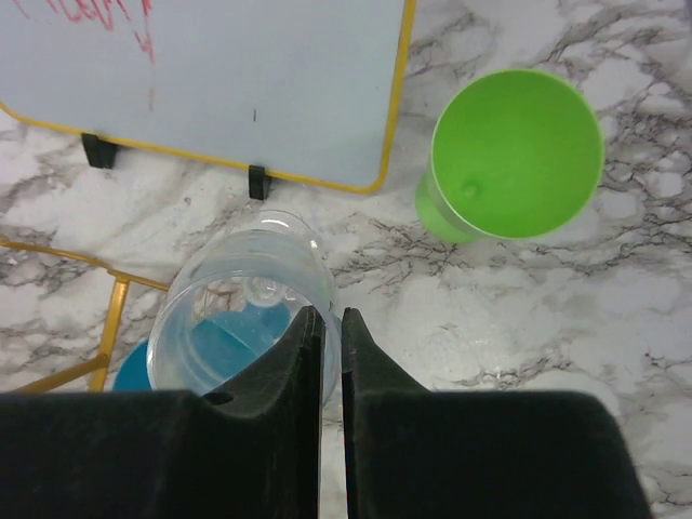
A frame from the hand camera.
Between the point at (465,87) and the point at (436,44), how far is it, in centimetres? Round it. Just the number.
20
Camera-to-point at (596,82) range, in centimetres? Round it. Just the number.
36
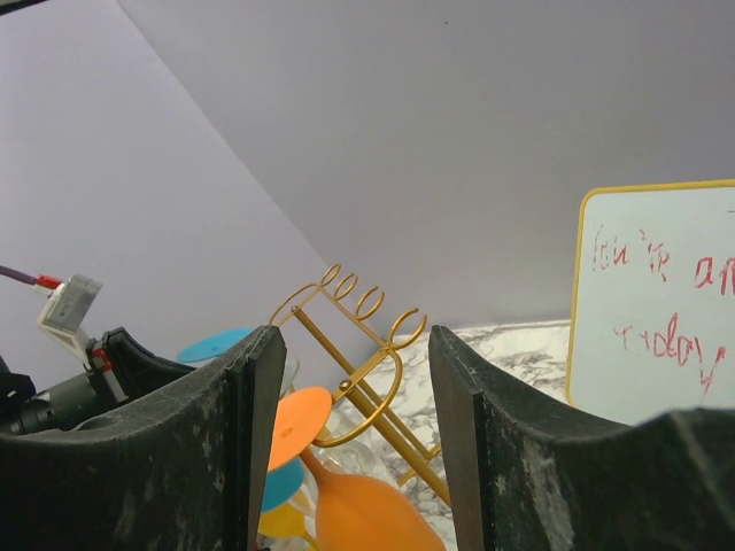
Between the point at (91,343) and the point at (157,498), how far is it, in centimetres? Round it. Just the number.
37
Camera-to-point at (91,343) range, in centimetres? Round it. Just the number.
37
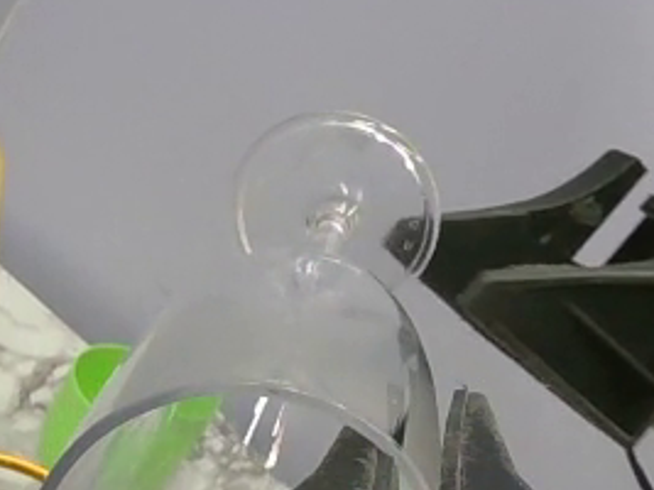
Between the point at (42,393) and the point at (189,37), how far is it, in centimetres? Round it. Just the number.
33
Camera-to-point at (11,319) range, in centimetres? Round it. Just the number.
91
